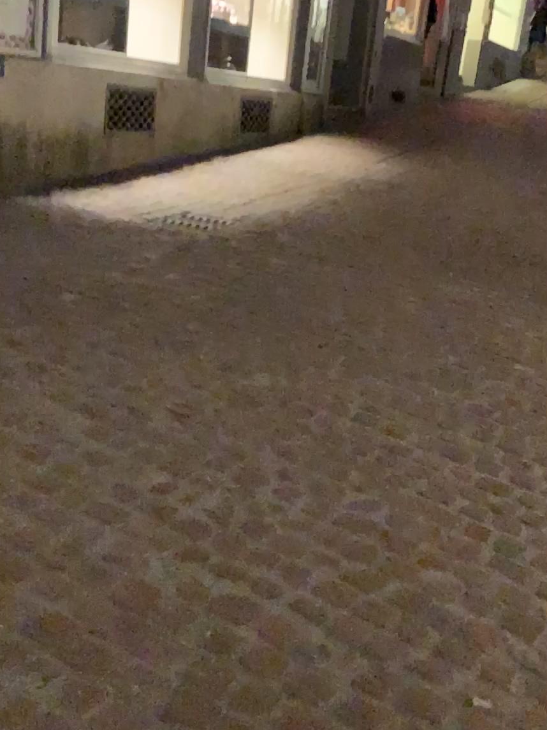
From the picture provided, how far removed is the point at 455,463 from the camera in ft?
10.2

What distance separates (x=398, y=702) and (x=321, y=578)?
45 centimetres

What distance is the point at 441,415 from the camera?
3.49 m

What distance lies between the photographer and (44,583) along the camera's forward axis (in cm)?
216

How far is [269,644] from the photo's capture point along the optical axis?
2084 mm

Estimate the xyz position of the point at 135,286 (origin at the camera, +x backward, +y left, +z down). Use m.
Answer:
(-4.40, 0.60, -0.34)

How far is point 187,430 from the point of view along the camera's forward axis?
3.05 m

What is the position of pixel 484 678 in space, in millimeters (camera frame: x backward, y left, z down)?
(-2088, -437, 651)

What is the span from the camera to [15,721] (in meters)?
1.74

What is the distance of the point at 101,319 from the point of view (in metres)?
3.91

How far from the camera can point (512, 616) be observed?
2338mm

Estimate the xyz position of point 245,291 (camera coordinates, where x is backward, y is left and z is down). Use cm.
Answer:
(-458, 13, -33)

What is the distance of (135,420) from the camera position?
305 cm
